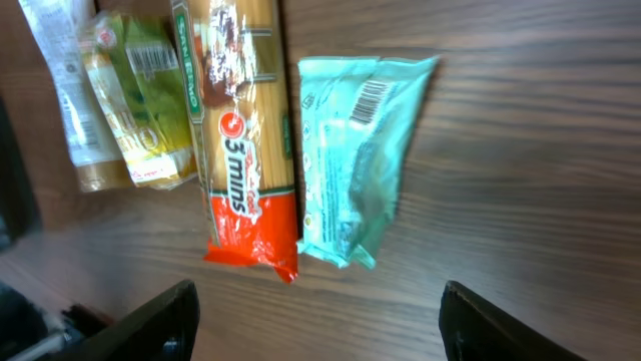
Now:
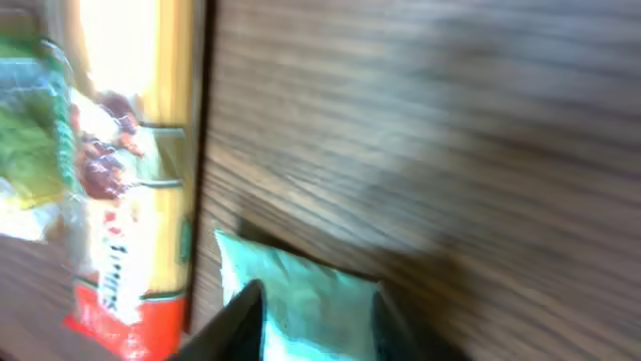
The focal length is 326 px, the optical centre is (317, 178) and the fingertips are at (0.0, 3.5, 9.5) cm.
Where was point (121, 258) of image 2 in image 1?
[241, 159]
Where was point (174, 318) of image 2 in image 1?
[288, 212]
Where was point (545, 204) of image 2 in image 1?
out of view
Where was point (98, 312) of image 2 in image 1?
[230, 217]
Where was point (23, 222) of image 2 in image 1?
[168, 163]
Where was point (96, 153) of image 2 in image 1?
[214, 67]
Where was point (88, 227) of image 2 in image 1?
[213, 138]
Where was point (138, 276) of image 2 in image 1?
[256, 170]
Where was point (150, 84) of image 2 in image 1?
out of view
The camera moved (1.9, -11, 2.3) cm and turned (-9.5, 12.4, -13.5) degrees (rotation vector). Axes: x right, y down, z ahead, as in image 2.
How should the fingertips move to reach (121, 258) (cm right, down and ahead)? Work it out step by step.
Match in image 1: (241, 159)
Lens distortion: small
Without the rotation = (241, 159) rotated by (9.5, -12.4, 13.5) degrees = (173, 72)
Parallax in y = 72 - 258 = -186 px
Pixels from centre = 72 - 178 = -106 px
Depth = (focal length · move down - pixels from centre · move ahead) / parallax = (326 · (-11) - (-106) · 2.3) / (-186) = (-3586 - (-243.8)) / (-186) = -3342.2 / (-186) = 18.0 cm
Right of the camera = (x - centre x) · depth / focal length = (121 - 317) · 18.0 / 326 = -10.8 cm
Down from the camera = (y - centre y) · depth / focal length = (258 - 178) · 18.0 / 326 = 4.4 cm
Offset = (right, down, depth) - fingertips = (-10.8, 4.4, 18.0) - (0.0, 3.5, 9.5) = (-10.8, 0.9, 8.5) cm
Between the fingers? no
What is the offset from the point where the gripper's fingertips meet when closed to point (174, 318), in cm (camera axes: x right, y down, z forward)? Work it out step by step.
Match in image 1: (288, 212)
Lens distortion: small
Without the rotation = (288, 212) rotated by (9.5, -12.4, 13.5) degrees = (214, 142)
Parallax in y = 142 - 318 = -176 px
Pixels from centre = 142 - 178 = -36 px
Depth = (focal length · move down - pixels from centre · move ahead) / parallax = (326 · (-11) - (-36) · 2.3) / (-176) = (-3586 - (-82.8)) / (-176) = -3503.2 / (-176) = 19.9 cm
Right of the camera = (x - centre x) · depth / focal length = (174 - 317) · 19.9 / 326 = -8.7 cm
Down from the camera = (y - centre y) · depth / focal length = (318 - 178) · 19.9 / 326 = 8.5 cm
Offset = (right, down, depth) - fingertips = (-8.7, 8.5, 19.9) - (0.0, 3.5, 9.5) = (-8.7, 5.0, 10.4) cm
Between the fingers? no
